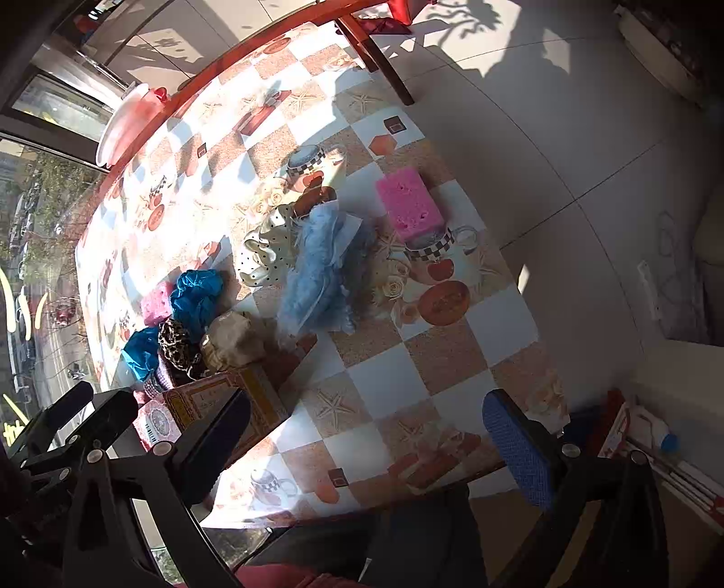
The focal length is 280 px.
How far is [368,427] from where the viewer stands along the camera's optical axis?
0.279m

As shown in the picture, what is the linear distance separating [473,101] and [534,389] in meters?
1.023

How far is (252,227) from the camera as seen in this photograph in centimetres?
30.8

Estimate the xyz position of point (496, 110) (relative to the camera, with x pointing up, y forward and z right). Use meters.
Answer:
(0.728, 0.747, 0.482)

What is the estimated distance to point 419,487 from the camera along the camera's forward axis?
26.2cm

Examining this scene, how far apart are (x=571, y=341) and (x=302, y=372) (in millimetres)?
838

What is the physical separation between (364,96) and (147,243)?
402 mm

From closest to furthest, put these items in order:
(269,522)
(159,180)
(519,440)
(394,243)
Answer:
(519,440) < (394,243) < (269,522) < (159,180)

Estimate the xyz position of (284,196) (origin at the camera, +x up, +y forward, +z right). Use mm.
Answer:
(132, 300, -94)

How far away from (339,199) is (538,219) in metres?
0.752

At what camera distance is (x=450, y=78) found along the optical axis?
30.60 inches

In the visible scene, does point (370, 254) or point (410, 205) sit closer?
point (410, 205)

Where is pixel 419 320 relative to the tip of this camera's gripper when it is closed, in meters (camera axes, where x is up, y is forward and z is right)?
(0.026, 0.140, 0.052)

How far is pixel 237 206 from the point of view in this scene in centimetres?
31.3

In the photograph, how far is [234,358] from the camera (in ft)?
0.880

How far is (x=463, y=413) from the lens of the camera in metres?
0.256

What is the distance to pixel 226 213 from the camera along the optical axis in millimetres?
317

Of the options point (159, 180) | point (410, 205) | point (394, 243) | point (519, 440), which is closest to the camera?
point (519, 440)

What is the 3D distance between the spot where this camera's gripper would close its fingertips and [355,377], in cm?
15.7

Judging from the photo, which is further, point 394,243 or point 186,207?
point 186,207

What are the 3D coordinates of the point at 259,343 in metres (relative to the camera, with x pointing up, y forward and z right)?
(-0.037, 0.284, -0.114)

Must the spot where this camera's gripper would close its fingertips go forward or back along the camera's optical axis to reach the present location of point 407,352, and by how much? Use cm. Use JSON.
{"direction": "forward", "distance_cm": 14.2}

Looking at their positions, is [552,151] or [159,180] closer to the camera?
[159,180]

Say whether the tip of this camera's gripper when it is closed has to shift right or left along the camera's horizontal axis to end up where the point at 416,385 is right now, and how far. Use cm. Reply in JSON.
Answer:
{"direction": "right", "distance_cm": 5.0}

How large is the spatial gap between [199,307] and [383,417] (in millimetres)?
245

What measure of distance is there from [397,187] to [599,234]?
0.893 metres

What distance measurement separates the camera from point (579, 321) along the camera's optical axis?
0.703 m
